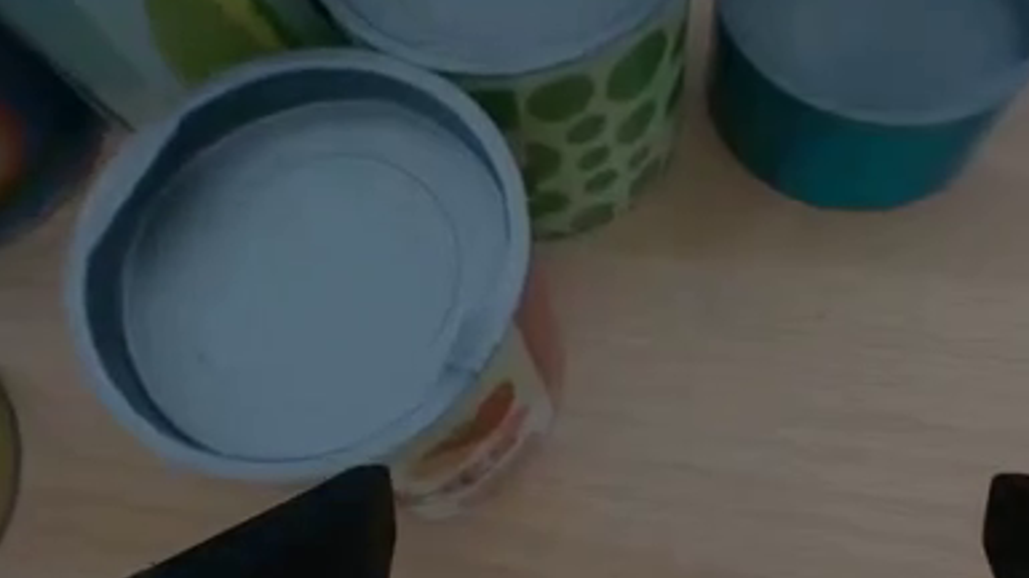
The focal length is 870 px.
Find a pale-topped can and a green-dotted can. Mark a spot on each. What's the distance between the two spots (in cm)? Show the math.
Pale-topped can: pixel (306, 255), depth ≈ 12.5 cm
Green-dotted can: pixel (546, 41), depth ≈ 13.6 cm
Difference across the image ≈ 4.9 cm
Depth difference = 13.6 − 12.5 = 1.1 cm
Total distance = √(difference across the image² + depth difference²) = √(4.9² + 1.1²) = 5.0 cm
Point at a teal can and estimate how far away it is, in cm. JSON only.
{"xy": [880, 14], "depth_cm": 16.6}
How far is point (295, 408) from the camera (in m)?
0.118
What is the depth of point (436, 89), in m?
0.127
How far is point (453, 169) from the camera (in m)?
0.128
